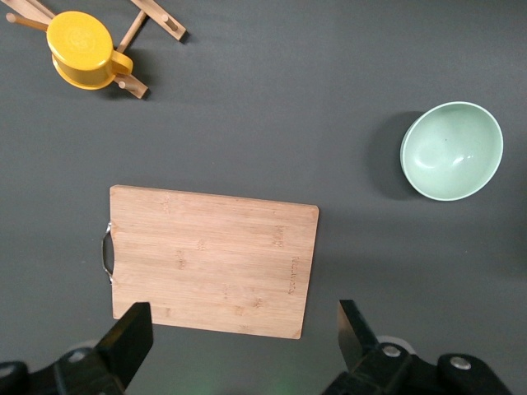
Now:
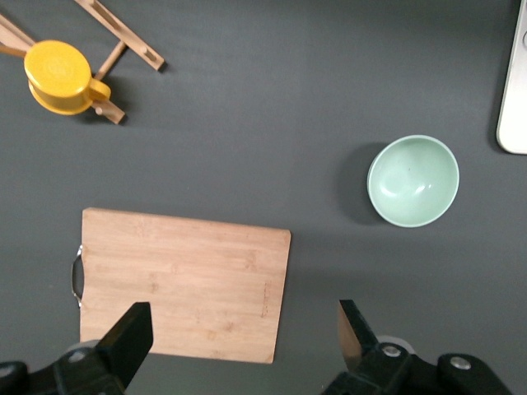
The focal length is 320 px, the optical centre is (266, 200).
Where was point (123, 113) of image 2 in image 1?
[145, 87]
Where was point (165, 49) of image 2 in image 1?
[186, 18]
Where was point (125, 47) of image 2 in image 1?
[146, 17]
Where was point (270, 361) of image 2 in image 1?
[297, 337]
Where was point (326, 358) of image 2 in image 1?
hidden
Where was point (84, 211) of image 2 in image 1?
[111, 188]
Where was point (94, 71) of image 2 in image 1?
[116, 43]
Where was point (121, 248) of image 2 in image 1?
[148, 225]
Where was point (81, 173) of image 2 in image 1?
[106, 150]
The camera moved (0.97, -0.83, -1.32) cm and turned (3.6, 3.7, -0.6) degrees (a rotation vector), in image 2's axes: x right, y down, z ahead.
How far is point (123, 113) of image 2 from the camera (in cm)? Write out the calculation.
Match in image 1: (145, 87)
Lens distortion: small
Without the rotation = (145, 87) rotated by (-3.6, -3.7, 0.6) degrees = (125, 105)
Disparity in y = 105 - 113 = -8 px, too small to triangulate
Depth ≈ 47.6 cm
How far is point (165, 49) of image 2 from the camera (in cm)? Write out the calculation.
Match in image 1: (186, 18)
Lens distortion: small
Without the rotation = (186, 18) rotated by (-3.6, -3.7, 0.6) degrees = (169, 40)
Disparity in y = 40 - 49 = -9 px, too small to triangulate
Depth ≈ 47.1 cm
